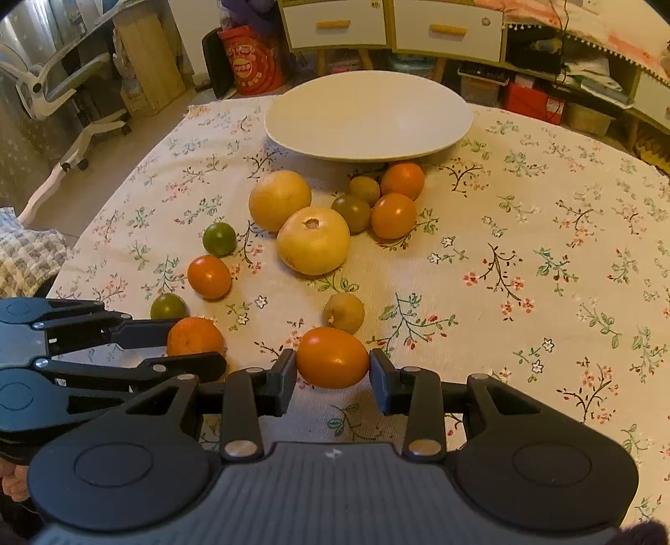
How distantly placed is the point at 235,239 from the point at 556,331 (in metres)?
0.250

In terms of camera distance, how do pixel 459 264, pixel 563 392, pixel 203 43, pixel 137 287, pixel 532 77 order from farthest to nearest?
1. pixel 203 43
2. pixel 532 77
3. pixel 137 287
4. pixel 459 264
5. pixel 563 392

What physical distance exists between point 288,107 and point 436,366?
0.304 m

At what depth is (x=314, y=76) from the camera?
3.520ft

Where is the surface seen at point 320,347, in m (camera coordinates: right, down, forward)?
(-0.005, 0.028, 0.137)

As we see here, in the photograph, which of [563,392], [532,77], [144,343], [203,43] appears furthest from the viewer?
[203,43]

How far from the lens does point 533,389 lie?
0.151m

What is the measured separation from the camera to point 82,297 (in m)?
0.247

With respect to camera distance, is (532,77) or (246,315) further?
(532,77)

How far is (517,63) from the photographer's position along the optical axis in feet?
2.304

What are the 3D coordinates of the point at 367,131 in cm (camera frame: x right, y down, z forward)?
(3.9, -16.9, 31.2)

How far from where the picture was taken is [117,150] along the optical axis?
1229 millimetres

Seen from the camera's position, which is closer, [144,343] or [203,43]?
[144,343]

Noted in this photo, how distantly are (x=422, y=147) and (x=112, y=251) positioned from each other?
0.328 meters

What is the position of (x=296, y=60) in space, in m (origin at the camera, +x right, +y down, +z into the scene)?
(-0.147, -0.913, 1.030)

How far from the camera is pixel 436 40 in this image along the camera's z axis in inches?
29.97

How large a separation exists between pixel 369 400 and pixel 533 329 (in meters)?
0.116

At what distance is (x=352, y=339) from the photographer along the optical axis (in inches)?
5.58

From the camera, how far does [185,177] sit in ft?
1.043

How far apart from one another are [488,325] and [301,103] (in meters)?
0.304

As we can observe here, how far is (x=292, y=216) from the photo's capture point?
21.5 centimetres

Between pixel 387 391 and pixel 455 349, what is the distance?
0.095 m

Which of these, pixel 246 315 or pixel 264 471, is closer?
pixel 264 471
